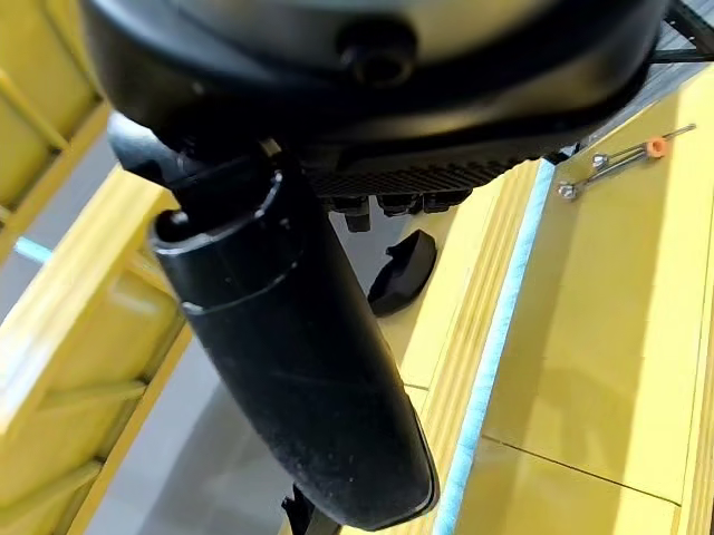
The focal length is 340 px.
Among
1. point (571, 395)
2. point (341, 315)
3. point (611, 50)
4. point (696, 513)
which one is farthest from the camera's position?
point (571, 395)

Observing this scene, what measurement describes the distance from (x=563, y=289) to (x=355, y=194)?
0.894m

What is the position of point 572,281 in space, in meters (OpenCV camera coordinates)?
(0.515, 0.011, 0.801)

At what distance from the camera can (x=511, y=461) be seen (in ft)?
2.376

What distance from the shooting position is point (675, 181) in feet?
2.207

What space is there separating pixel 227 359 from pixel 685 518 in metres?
0.648

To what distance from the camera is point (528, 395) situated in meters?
0.764

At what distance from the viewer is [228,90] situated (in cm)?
5.0

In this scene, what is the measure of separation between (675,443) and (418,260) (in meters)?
0.446

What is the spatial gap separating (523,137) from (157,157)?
0.203 ft

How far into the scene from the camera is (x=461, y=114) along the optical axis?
5.3cm

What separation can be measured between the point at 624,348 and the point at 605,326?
66 millimetres

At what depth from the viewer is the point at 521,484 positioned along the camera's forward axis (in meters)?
0.676

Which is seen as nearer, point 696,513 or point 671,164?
point 696,513

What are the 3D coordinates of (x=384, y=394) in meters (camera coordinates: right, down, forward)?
(0.006, 0.025, 0.072)

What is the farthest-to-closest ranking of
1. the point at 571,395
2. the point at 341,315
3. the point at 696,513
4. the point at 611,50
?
1. the point at 571,395
2. the point at 696,513
3. the point at 341,315
4. the point at 611,50

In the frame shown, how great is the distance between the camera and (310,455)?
7.0cm

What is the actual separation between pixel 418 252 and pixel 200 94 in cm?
50.5

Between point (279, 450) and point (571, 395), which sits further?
point (571, 395)

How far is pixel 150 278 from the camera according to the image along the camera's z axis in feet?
1.281

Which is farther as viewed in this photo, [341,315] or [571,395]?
[571,395]

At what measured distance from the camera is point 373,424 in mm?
71

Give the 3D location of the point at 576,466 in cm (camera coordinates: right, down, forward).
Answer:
(38.8, 33.5, 59.1)
